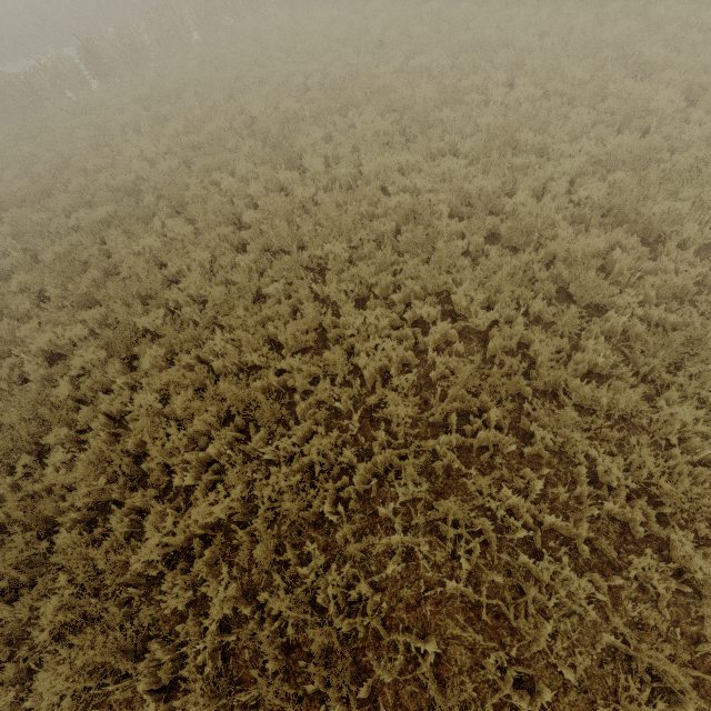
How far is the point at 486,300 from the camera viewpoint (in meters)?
5.87

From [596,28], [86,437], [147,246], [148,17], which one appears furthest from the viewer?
[148,17]

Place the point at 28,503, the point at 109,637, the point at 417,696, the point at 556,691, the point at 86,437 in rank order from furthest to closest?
1. the point at 86,437
2. the point at 28,503
3. the point at 109,637
4. the point at 417,696
5. the point at 556,691

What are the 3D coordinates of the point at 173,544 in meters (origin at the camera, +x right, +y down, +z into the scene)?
(-2.35, 2.45, 4.60)

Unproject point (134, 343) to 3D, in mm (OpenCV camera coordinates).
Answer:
(-4187, -221, 6750)

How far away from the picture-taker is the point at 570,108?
801 centimetres

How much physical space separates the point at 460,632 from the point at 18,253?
12.3 metres

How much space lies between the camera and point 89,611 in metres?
4.41

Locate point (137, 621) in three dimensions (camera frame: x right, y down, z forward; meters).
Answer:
(-2.46, 3.00, 4.01)

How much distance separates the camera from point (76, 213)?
951cm

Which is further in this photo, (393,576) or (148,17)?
(148,17)

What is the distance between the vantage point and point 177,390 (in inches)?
229

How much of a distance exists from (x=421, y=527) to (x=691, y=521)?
2892 millimetres

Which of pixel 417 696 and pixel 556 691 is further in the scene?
pixel 417 696

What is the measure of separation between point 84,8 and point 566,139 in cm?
3401

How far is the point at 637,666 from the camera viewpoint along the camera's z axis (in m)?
3.29

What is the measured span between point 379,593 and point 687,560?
3.10m

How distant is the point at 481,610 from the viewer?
380 cm

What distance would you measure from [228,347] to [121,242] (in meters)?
5.04

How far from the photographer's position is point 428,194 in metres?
7.09

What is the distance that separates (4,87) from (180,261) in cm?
1839

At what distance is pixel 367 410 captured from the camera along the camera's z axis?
17.5 feet

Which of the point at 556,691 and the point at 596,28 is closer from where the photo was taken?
the point at 556,691
